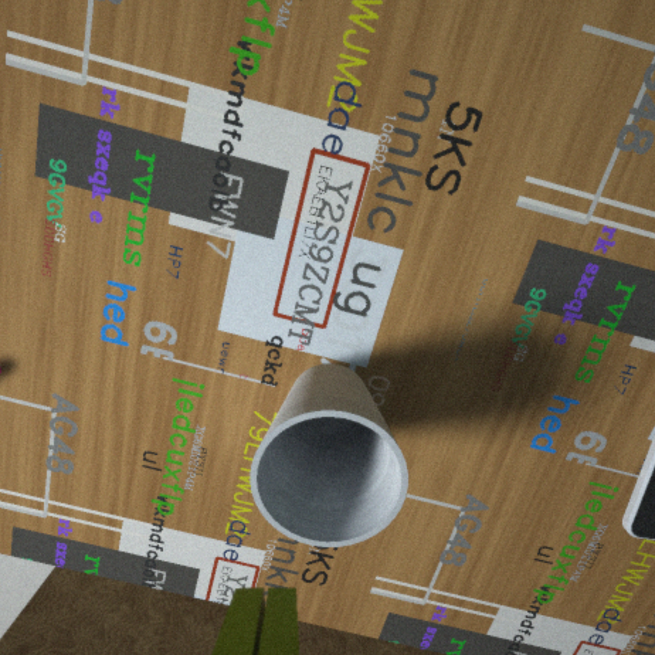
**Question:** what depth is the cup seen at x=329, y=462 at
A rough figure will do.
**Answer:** From the viewpoint of this photo, the cup seen at x=329, y=462 is 26 centimeters away.

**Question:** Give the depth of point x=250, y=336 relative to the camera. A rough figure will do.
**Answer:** From the viewpoint of this photo, point x=250, y=336 is 27 centimeters away.

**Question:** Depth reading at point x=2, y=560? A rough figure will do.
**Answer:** Measured from the camera, point x=2, y=560 is 119 centimeters away.

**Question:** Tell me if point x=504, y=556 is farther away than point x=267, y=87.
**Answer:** Yes.

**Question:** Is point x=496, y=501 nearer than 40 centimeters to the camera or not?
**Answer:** Yes.

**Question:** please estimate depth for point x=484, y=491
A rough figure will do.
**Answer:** The camera sees point x=484, y=491 at a depth of 30 centimeters.

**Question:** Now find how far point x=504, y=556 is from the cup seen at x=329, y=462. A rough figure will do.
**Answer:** The real-world distance between the cup seen at x=329, y=462 and point x=504, y=556 is approximately 16 centimeters.

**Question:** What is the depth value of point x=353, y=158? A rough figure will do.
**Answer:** From where the picture was taken, point x=353, y=158 is about 25 centimeters away.

